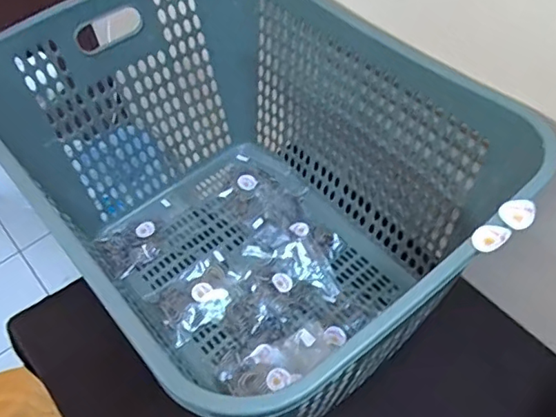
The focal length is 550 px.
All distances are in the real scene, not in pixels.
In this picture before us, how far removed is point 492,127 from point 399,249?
281 millimetres

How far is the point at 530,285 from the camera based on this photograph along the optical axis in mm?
711

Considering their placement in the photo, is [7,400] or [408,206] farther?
[7,400]

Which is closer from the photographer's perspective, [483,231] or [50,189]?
[483,231]

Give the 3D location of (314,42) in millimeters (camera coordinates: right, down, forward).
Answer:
(49, -225, 747)

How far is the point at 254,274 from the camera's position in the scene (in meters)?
0.784

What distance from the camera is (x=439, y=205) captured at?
0.710 meters

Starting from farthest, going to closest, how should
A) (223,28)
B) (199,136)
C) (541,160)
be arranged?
(199,136) → (223,28) → (541,160)

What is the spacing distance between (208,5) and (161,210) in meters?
0.327

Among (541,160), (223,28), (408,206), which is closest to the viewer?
(541,160)

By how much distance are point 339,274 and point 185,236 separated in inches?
9.90

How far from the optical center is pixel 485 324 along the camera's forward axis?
28.61 inches

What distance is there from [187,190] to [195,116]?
0.124 m

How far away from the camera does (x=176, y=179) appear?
3.145ft

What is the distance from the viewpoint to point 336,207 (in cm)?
88.9

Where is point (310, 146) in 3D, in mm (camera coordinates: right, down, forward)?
(52, -99, 879)

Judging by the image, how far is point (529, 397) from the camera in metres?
0.703

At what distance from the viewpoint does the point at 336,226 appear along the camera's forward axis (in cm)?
86.3

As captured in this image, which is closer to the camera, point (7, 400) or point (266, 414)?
point (266, 414)

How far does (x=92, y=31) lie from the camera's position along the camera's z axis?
74.4 cm

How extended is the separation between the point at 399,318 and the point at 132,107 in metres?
0.581

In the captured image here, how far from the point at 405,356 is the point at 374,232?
205mm

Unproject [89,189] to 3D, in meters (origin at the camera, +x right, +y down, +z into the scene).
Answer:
(-0.291, -0.030, 0.855)
